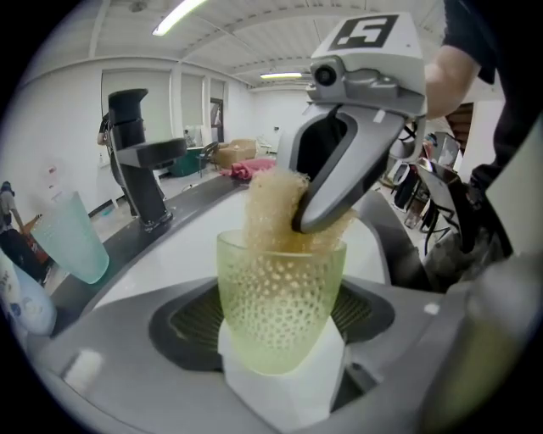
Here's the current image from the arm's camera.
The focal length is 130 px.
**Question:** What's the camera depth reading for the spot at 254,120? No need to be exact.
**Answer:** About 451 centimeters

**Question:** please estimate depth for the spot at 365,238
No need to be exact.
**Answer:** About 20 centimeters

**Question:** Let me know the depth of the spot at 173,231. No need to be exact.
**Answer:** About 17 centimeters

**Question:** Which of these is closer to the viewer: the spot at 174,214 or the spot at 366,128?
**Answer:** The spot at 366,128

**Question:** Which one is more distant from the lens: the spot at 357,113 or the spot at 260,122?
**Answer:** The spot at 260,122

